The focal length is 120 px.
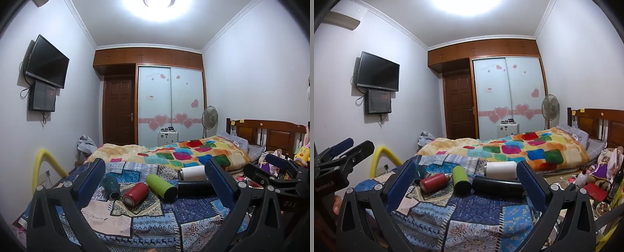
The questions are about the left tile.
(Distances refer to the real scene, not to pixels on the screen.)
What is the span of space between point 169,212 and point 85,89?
241.1 cm

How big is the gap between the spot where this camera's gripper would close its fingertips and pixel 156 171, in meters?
0.684

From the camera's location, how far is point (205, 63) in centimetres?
232.3

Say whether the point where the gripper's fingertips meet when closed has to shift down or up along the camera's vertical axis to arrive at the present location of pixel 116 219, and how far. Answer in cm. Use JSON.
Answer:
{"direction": "down", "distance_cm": 26.0}

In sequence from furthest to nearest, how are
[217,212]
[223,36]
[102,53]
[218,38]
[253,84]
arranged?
[102,53], [218,38], [223,36], [253,84], [217,212]

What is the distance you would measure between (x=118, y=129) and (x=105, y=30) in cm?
234.8

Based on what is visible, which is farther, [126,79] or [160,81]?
[126,79]

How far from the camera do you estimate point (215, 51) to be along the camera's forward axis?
1846 millimetres

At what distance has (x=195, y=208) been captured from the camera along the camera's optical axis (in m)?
0.326

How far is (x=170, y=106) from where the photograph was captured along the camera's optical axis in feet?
8.014

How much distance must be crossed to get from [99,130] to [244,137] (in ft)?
10.236

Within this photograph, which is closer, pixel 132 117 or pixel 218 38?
pixel 218 38

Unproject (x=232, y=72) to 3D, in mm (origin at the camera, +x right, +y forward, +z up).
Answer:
(1246, 1487, 851)

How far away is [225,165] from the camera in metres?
0.863

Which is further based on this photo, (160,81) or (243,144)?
(160,81)

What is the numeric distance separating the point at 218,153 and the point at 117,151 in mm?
945

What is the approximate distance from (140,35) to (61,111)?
2.000m

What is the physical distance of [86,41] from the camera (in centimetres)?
162.1

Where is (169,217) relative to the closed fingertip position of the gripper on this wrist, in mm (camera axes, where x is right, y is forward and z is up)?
(46, 163, -257)

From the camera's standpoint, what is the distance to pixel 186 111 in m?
2.471

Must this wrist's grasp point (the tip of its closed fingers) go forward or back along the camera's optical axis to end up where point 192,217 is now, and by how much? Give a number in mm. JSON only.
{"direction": "forward", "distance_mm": 145}

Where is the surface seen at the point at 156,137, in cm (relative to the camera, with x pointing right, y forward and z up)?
(2.0, 244.5, -25.3)

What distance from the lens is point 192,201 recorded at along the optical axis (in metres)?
0.370

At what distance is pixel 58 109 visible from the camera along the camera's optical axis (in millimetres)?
1179

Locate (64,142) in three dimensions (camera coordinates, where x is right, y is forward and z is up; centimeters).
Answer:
(-127.4, 131.1, -24.5)

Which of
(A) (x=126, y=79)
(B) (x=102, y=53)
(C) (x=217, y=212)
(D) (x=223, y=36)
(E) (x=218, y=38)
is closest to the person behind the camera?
(C) (x=217, y=212)

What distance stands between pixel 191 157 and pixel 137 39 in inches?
95.93
